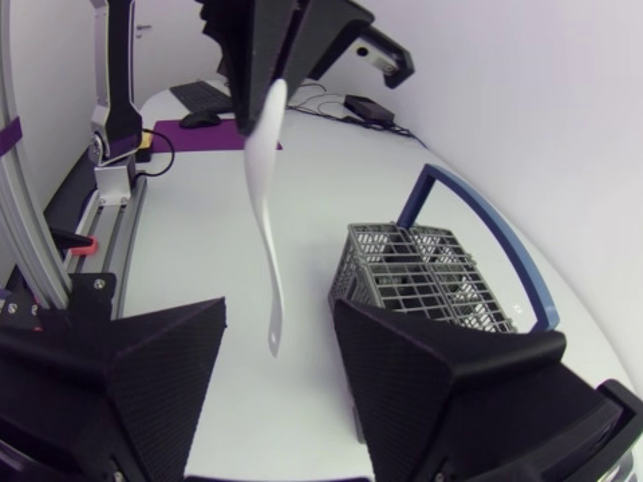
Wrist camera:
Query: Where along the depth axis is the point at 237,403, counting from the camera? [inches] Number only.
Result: 10.7
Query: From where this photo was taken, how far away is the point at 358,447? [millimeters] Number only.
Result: 258
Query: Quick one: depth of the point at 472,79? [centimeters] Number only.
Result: 77.9
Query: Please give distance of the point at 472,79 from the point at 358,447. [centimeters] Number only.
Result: 98.3
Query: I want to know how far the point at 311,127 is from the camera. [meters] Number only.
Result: 0.946
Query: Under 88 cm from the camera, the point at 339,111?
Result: No.
